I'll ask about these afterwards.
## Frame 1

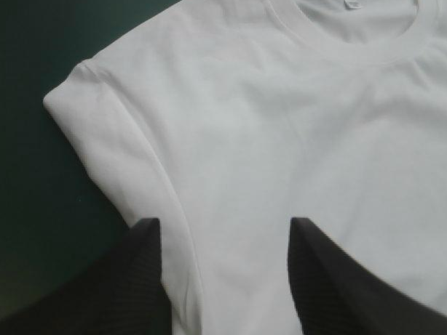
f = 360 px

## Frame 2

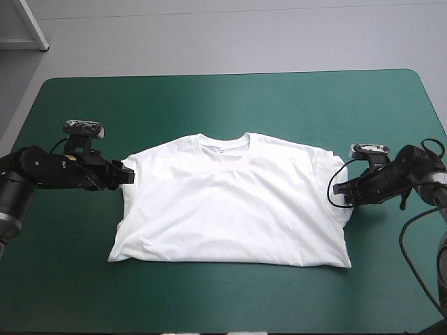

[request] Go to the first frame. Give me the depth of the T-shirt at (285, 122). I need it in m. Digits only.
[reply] 0.285
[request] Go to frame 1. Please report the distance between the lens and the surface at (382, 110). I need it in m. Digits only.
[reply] 0.305
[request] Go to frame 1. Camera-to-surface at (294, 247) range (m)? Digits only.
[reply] 0.112
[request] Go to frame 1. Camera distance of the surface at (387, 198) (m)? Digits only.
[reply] 0.290
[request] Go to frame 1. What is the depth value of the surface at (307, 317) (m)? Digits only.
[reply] 0.101
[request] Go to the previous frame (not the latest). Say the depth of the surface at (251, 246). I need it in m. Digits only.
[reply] 0.258
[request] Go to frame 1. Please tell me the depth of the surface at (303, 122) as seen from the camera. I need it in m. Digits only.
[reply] 0.288
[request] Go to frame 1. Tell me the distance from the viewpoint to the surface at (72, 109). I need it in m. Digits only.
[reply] 0.252
